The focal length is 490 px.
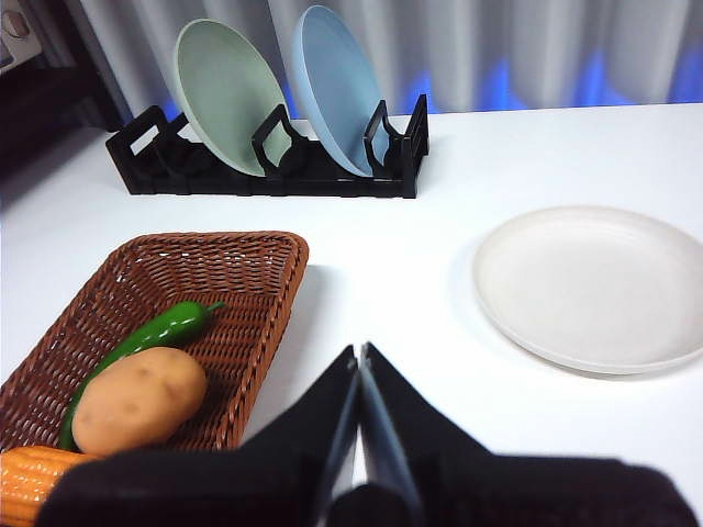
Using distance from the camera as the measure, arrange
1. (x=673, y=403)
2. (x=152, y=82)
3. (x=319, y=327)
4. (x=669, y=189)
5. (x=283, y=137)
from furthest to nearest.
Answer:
(x=152, y=82)
(x=283, y=137)
(x=669, y=189)
(x=319, y=327)
(x=673, y=403)

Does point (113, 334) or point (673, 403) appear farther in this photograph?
point (113, 334)

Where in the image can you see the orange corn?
[32,481]

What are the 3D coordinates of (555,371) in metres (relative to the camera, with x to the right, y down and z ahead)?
(0.150, 0.085, 0.383)

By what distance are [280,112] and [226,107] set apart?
7.0 cm

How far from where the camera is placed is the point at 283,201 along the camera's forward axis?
0.634m

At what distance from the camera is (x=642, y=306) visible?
41.2 cm

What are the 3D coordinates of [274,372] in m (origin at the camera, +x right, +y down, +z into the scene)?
(-0.073, 0.094, 0.421)

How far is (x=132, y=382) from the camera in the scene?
1.080 ft

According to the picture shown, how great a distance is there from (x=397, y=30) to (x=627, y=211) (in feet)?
1.400

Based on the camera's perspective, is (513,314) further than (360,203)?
No

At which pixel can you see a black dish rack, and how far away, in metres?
[275,169], 0.634 metres

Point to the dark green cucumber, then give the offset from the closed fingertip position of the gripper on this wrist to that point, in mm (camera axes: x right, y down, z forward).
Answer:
[143,338], offset (-179, 33, 285)

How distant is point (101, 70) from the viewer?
2.843 ft

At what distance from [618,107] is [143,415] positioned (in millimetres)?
704

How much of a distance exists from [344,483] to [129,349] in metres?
0.354

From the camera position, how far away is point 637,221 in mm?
468

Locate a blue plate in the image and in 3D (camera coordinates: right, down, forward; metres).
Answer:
(334, 82), at (-0.032, -0.219, 0.607)

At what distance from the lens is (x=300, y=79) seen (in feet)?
1.691

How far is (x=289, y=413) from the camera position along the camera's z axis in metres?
0.091

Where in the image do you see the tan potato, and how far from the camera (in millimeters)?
(138,399), 323 millimeters

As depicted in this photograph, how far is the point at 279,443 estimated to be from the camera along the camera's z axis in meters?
0.081

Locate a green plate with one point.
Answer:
[227, 82]
